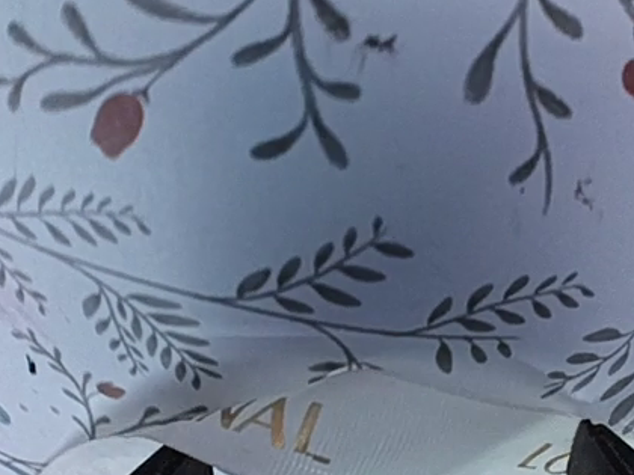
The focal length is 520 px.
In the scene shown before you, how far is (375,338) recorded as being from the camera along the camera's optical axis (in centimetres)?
8.5

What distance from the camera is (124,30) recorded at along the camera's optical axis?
0.204 ft

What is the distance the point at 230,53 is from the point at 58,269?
5.2 centimetres

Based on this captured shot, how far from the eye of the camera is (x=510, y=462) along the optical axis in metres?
0.101

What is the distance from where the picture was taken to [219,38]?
6.2cm

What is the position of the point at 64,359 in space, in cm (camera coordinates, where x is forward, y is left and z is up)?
(9.9, 5.4, -2.6)

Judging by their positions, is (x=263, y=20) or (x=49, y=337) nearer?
(x=263, y=20)

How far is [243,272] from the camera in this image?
0.264 feet

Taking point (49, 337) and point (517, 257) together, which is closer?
point (517, 257)

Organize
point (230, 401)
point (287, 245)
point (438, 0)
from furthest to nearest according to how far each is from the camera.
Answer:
point (230, 401) > point (287, 245) > point (438, 0)

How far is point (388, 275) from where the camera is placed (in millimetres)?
78

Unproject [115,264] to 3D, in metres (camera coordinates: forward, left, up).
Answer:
(0.083, 0.034, -0.005)

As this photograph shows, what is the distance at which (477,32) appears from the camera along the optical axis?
57 millimetres

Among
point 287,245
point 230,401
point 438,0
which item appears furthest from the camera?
point 230,401

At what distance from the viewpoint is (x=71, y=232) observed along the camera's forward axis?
0.265ft

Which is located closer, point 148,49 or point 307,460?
point 148,49

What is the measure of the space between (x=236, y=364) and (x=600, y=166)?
0.228ft

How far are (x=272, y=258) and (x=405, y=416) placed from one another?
0.042m

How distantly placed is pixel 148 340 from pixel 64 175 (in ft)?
0.111

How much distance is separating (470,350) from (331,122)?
0.046m

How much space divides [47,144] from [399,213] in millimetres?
55

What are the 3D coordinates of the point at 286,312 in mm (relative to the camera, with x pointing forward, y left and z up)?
(84, 5, -12)

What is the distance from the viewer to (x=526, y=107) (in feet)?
0.202
